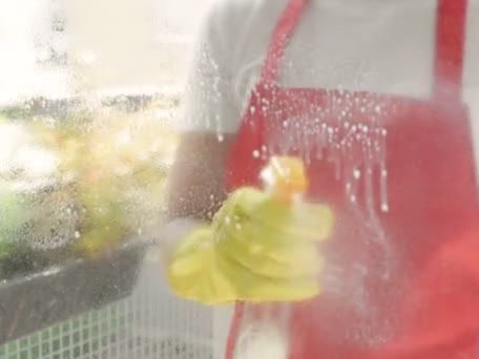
Give the depth of the spray bottle nozzle relative to the camera. I need it in millimetres. Answer in JSON.
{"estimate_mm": 1188}
Find the depth of the yellow rubber glove at (255, 245). I need it in millimetres. Answer in JSON.
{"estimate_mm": 1181}
Work out how far the spot at (296, 216) is from the camera's viewpoint. I need it in millimetres. Answer in JSON.
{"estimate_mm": 1176}
Along the viewing direction, how far away is the spot at (444, 216), in millimetres? Answer in JSON.
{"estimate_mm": 1165}
The spot at (191, 15) — depth, in millimetres? Answer in JSON.
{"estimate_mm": 1234}
Could you check if the spot at (474, 41) is closer to the camera than 2000 mm? Answer in JSON.
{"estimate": true}
Give me the direct distance from the spray bottle nozzle at (286, 177) to the yellow rubber glove at (255, 245). I need it in millimetres. Answer in JSON.
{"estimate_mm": 68}
